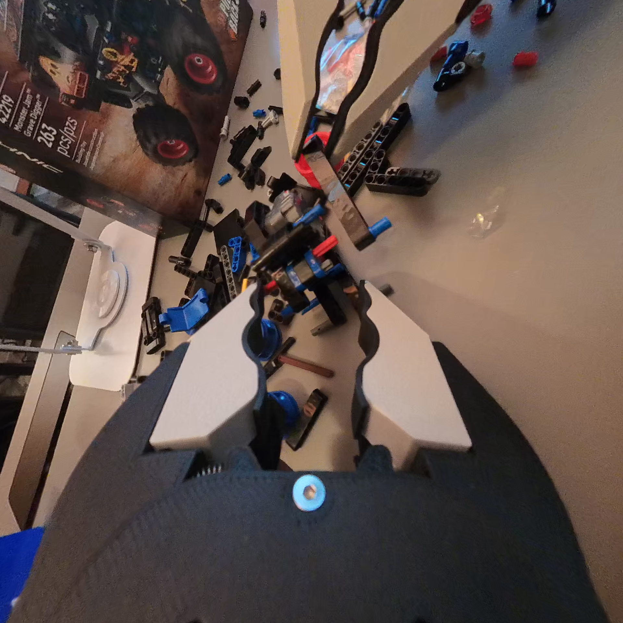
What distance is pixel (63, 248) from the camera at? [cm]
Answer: 106.4
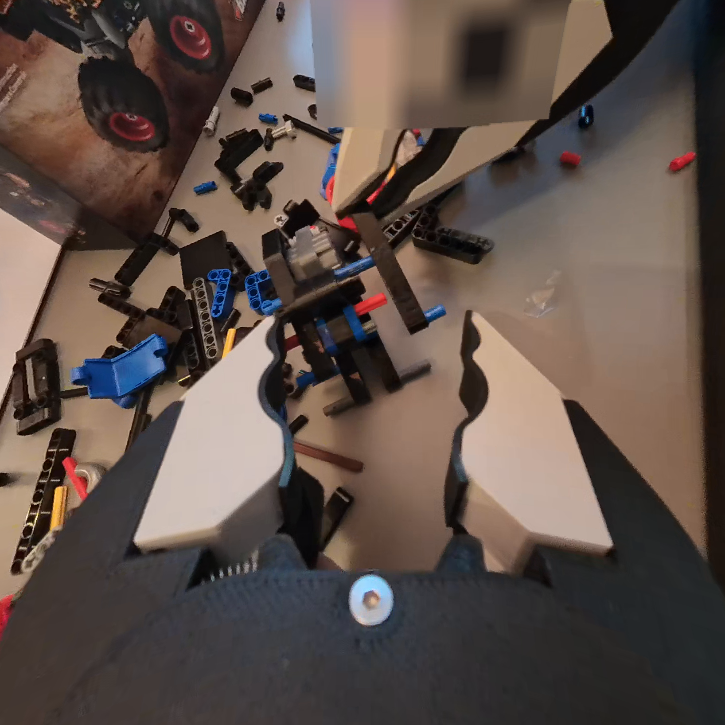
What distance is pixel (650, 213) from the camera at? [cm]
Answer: 16.9
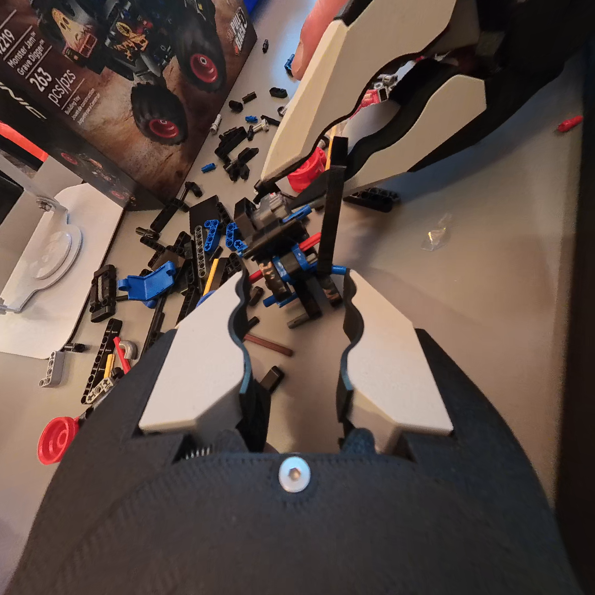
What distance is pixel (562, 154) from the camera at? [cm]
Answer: 15.1
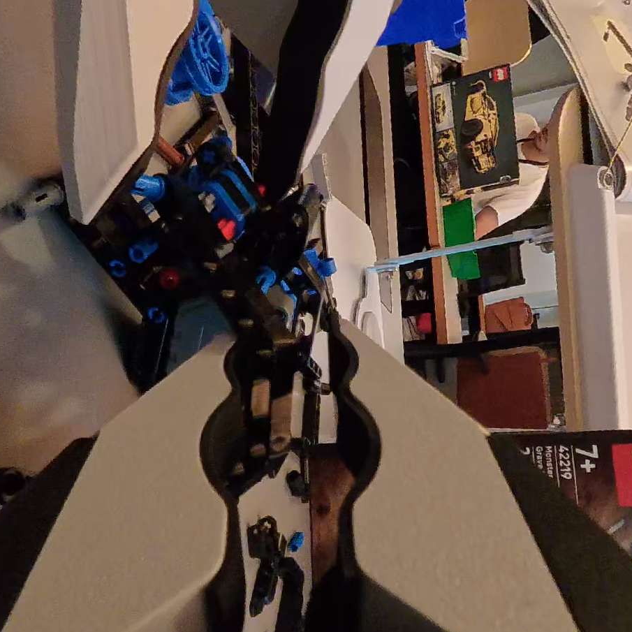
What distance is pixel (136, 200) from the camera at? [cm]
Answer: 16.1
